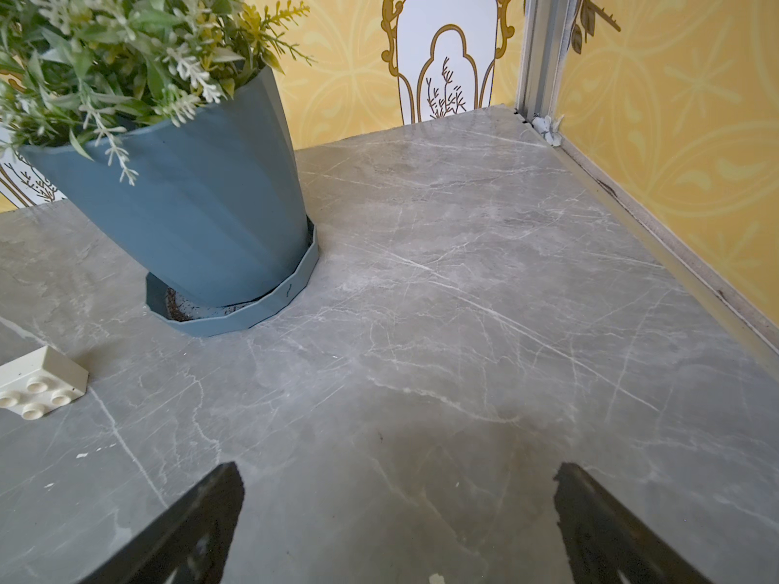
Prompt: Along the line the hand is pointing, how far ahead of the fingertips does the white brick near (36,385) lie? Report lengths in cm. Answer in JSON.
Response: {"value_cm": 9.4}

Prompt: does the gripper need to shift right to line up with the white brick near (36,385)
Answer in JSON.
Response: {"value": false}

